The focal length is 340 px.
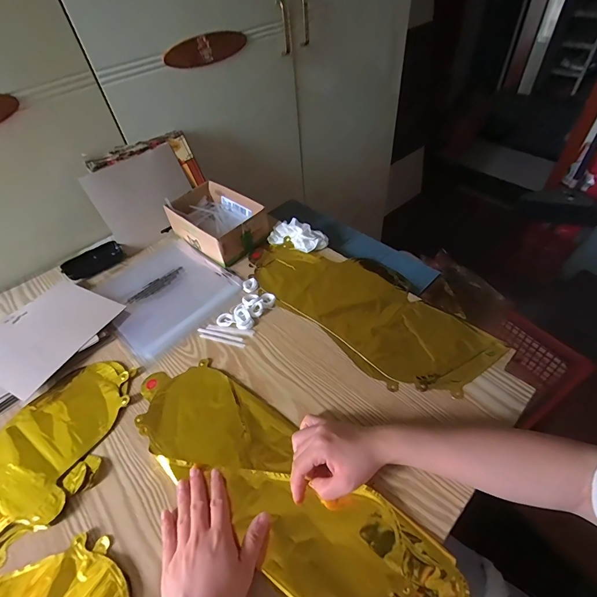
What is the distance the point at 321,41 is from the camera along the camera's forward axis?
2.836 ft

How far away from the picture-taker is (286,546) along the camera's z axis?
0.350 metres

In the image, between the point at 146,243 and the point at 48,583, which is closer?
the point at 48,583

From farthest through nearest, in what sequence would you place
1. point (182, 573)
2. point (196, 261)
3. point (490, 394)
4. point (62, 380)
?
point (196, 261) → point (62, 380) → point (490, 394) → point (182, 573)

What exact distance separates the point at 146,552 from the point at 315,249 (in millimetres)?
513

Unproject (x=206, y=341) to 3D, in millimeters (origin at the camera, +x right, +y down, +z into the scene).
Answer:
(-147, 68, 542)

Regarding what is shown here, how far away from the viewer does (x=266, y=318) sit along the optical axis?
0.563 metres

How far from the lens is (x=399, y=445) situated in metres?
0.368

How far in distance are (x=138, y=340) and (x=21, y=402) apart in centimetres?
17.5

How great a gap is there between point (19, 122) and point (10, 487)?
71.1 cm

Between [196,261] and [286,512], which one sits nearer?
[286,512]

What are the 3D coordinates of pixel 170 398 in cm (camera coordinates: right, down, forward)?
(-18.1, 14.2, 47.6)

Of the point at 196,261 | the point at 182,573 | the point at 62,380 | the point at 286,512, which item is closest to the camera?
the point at 182,573

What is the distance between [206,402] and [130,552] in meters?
0.175

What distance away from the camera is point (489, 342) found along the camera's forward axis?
19.69 inches

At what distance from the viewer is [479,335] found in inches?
20.18

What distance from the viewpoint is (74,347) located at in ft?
1.797

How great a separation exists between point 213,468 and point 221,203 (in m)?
0.542

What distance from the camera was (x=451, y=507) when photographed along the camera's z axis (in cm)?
36.8

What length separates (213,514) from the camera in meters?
0.360

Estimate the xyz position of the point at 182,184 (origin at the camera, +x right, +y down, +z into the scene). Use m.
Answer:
(-0.260, -0.255, 0.757)

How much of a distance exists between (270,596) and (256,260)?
0.499 m
